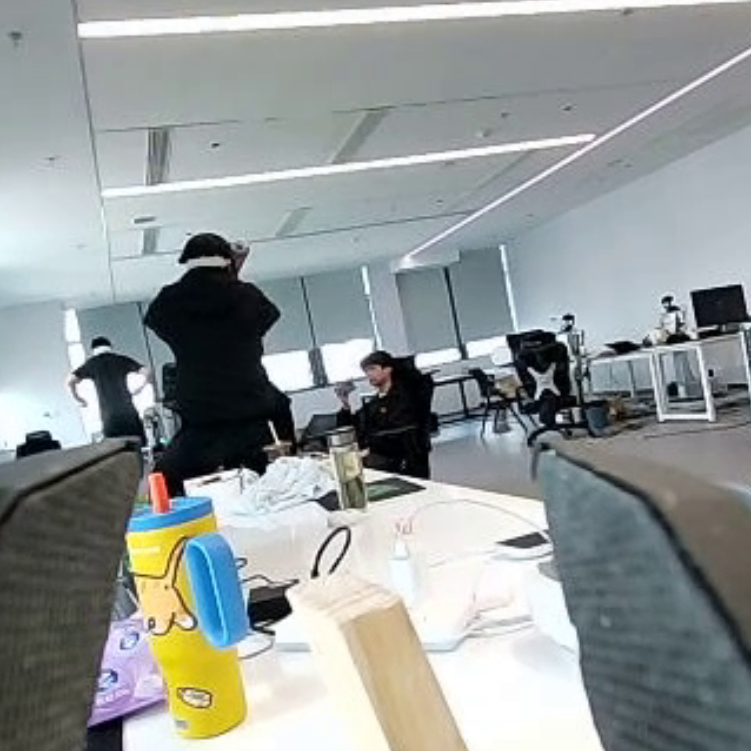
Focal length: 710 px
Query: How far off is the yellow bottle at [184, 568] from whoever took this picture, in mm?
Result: About 623 mm.
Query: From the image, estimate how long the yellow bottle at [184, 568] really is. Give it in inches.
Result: 8.0 in end to end.
